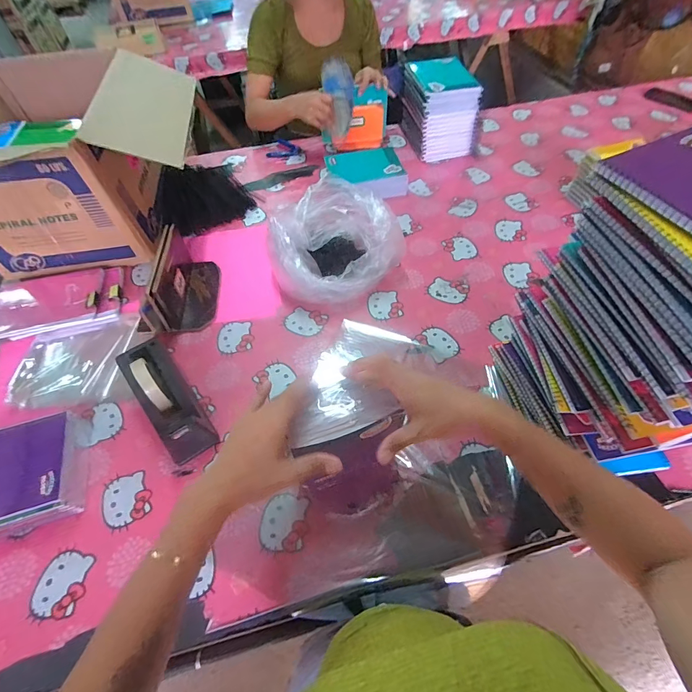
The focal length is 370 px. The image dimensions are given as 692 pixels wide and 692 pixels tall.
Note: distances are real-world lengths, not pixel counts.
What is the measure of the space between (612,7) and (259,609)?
275.5 centimetres

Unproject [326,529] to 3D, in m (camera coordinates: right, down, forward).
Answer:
(-0.030, 0.279, 0.564)

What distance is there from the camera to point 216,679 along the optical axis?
44.80 inches

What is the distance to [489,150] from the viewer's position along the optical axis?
3.746ft

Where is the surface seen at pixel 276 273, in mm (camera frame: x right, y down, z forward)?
(-153, -161, 818)

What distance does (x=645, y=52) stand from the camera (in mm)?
1799

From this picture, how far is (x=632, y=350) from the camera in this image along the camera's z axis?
37.6cm

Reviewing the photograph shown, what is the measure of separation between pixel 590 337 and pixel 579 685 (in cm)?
33.4

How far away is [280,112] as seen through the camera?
43.79 inches

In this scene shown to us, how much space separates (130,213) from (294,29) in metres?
0.760

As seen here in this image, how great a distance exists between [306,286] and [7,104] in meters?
0.951

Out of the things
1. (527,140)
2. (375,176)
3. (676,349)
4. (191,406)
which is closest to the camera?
(676,349)

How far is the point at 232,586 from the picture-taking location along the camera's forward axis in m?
0.525

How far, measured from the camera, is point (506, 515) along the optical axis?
0.566m

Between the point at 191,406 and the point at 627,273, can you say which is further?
the point at 191,406

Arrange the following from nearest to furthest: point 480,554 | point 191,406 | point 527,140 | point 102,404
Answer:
point 480,554 < point 191,406 < point 102,404 < point 527,140

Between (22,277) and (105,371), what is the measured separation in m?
0.435

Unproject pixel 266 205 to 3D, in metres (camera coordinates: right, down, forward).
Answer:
(-0.220, -0.389, 1.022)

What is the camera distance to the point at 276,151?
1.194 meters

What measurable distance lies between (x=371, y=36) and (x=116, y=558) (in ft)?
4.974

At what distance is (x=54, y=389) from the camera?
709 millimetres

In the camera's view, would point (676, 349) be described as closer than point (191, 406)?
Yes

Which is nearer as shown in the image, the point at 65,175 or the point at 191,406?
the point at 191,406
